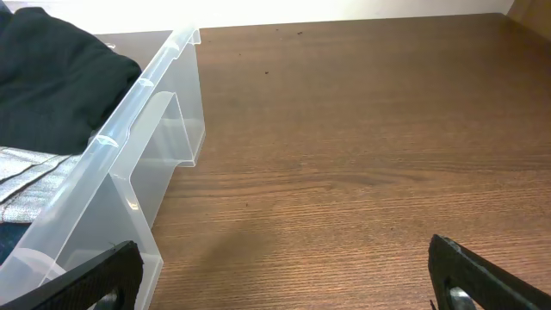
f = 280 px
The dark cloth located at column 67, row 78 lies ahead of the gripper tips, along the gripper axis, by 5.8 inches.
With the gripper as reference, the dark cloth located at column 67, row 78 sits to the left.
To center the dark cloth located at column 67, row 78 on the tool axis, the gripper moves 6.4 inches left and 1.4 inches up.
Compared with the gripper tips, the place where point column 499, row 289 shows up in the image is lower.
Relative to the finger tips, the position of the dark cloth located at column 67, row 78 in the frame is higher.
